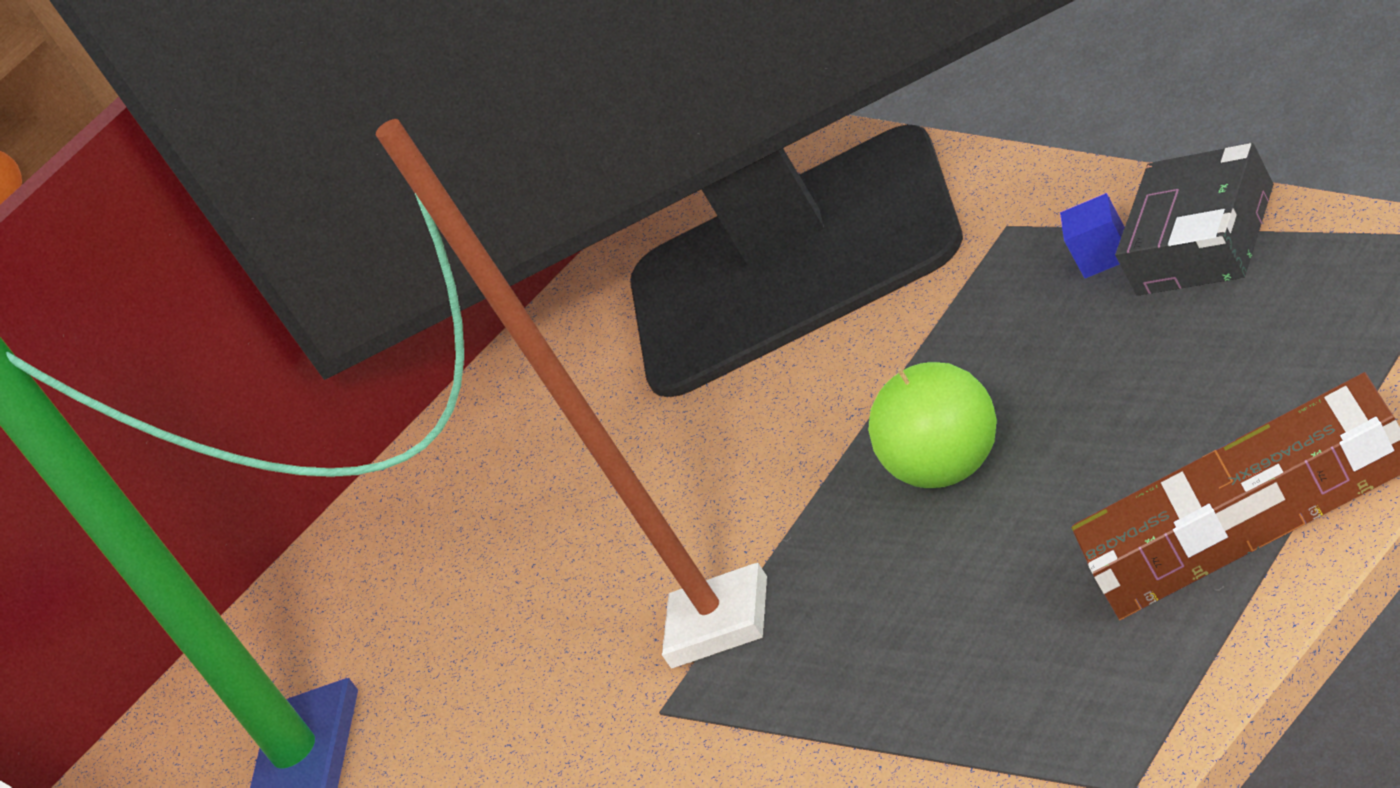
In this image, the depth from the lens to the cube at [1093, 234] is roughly 1.90m.
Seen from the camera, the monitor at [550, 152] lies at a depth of 2.02m.
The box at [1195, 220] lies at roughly 1.85m from the camera.
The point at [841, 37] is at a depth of 2.00m.
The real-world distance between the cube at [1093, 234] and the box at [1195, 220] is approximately 0.07m.
